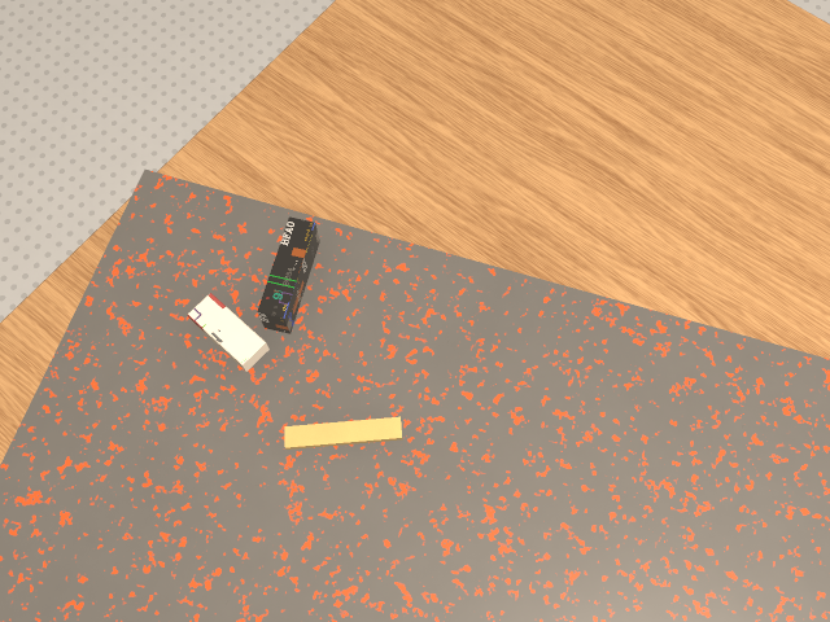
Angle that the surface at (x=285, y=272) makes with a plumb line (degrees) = 90°
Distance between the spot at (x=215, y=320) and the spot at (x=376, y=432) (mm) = 169 mm
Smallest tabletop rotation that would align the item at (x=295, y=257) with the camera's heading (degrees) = 15°
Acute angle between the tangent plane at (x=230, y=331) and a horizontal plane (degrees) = 0°
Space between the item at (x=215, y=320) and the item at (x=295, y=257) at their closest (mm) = 11 mm
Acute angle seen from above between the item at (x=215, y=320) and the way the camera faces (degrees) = 47°
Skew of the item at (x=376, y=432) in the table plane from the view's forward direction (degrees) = 86°
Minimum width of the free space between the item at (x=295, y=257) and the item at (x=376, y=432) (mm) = 84 mm
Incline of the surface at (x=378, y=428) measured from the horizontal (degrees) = 0°
